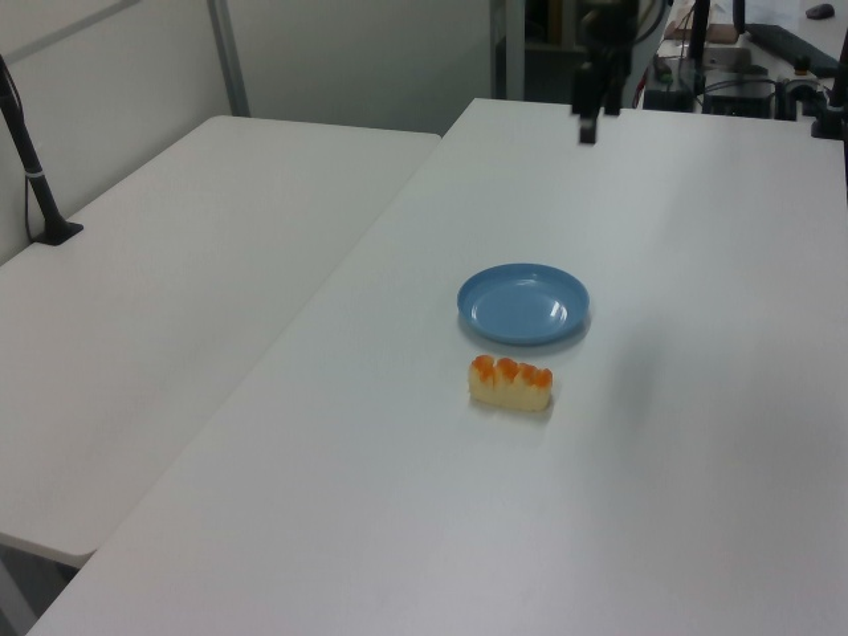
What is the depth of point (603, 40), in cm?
93.4
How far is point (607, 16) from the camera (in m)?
0.918
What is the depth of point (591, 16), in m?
0.927
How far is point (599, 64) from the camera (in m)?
0.949
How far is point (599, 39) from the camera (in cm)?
93.5
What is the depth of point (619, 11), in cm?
91.5
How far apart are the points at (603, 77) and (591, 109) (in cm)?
4.7
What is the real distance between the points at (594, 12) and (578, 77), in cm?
7.3
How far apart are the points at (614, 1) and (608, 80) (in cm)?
8.9
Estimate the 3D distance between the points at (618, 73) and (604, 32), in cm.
10.0
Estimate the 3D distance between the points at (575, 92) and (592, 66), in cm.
3.4
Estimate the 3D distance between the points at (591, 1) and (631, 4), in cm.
4.6
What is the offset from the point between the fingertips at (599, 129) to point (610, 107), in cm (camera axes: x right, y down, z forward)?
1.9, -3.3, 2.4
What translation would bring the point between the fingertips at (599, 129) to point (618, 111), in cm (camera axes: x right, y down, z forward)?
2.9, -2.8, 2.2
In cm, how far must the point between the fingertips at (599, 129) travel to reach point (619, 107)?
4.7
